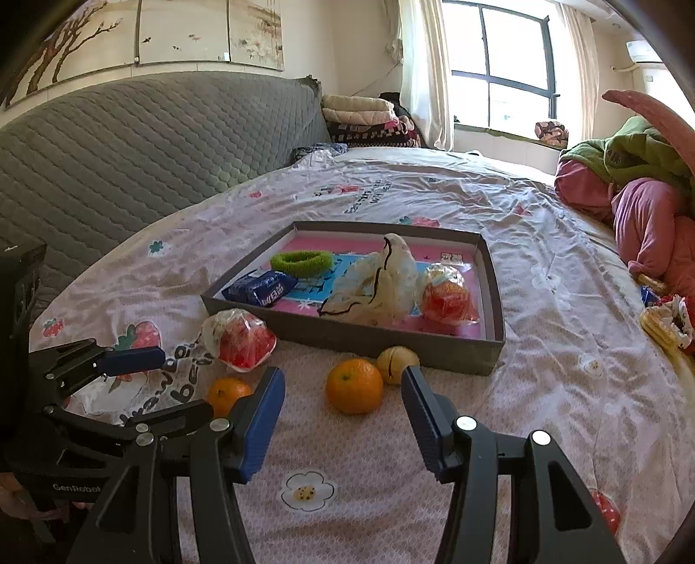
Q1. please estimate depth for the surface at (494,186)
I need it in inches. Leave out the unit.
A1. 25.8

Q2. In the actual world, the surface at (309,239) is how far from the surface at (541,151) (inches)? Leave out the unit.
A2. 115.8

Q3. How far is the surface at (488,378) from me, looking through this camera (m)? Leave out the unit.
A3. 0.188

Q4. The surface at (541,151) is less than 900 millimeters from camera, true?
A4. No

